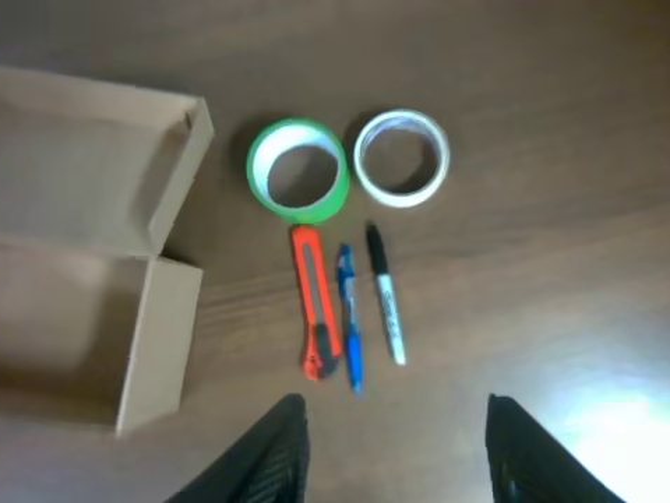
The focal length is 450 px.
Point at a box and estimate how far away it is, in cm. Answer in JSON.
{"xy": [83, 148], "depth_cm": 42.7}
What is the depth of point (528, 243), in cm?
46.4
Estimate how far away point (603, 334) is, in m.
0.456
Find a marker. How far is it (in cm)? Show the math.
Pixel: (373, 239)
Edges: (370, 223), (402, 365)
Span in the image = √((402 − 370)² + (365 − 223)²) = 146 px
True span ≈ 14.3 cm
Depth = focal length × true span ÷ span in the image = 450 × 14.3 ÷ 146 = 44.1 cm
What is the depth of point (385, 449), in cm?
43.5
